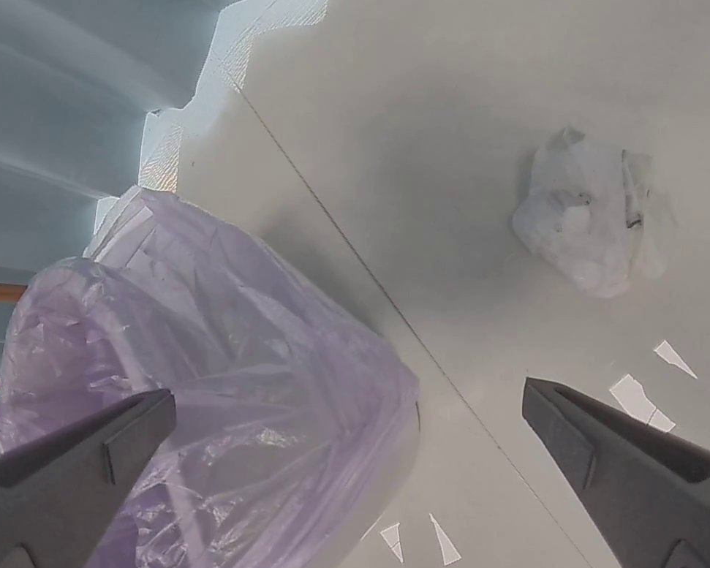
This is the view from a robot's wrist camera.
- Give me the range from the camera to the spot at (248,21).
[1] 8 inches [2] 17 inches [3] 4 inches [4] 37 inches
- 2
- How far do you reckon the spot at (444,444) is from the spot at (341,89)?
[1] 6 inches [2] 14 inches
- 2
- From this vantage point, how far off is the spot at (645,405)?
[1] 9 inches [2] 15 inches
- 1
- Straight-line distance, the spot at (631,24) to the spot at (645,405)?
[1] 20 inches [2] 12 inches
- 2
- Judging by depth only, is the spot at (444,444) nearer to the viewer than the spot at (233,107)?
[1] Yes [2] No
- 1
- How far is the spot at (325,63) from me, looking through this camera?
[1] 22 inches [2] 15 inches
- 2
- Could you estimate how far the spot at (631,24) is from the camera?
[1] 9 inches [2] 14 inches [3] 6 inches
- 1
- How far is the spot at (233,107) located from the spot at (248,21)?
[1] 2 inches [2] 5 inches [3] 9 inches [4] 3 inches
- 2
